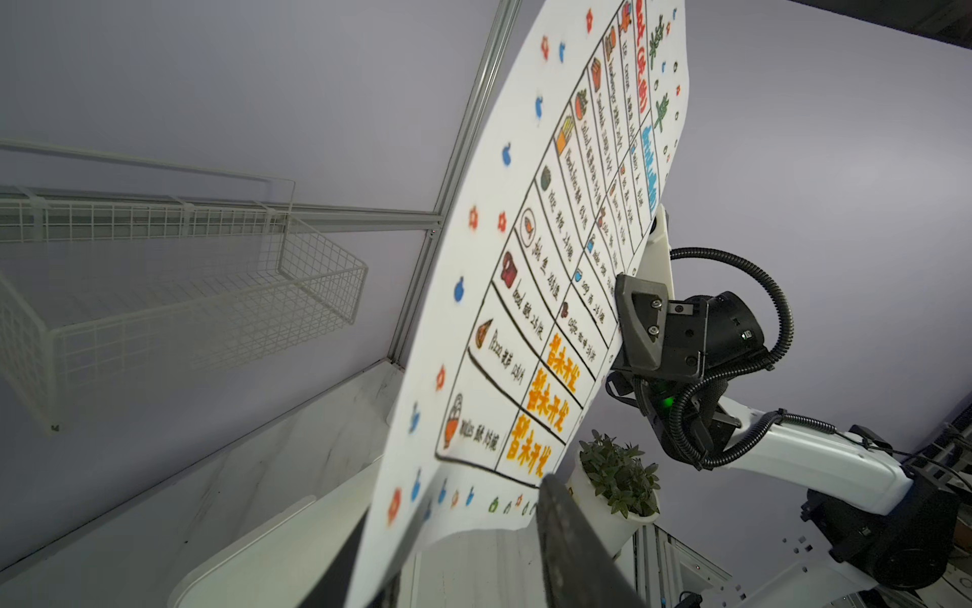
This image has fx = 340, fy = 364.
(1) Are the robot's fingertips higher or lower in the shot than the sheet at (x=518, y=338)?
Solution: lower
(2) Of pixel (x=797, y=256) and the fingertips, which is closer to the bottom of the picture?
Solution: the fingertips
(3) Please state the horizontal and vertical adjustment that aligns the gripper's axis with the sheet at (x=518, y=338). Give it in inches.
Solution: 0.5 to the right and 0.9 up
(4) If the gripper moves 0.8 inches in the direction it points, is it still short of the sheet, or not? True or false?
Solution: true
